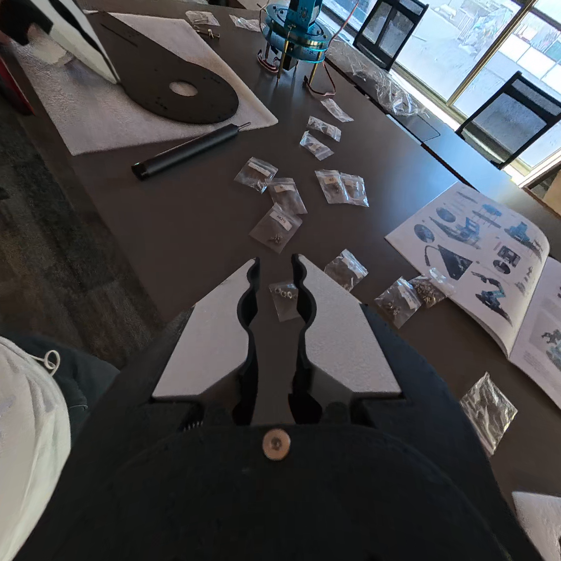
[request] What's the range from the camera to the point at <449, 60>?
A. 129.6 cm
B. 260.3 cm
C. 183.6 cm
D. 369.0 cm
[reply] B
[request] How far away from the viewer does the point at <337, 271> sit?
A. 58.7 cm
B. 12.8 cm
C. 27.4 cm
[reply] C
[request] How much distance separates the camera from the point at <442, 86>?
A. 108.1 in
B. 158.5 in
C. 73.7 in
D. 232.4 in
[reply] A
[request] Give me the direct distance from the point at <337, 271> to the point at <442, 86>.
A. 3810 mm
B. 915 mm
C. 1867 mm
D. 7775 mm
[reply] A
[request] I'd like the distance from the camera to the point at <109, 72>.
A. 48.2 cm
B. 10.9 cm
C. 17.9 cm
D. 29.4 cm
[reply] D
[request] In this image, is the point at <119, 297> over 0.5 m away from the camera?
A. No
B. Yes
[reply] B
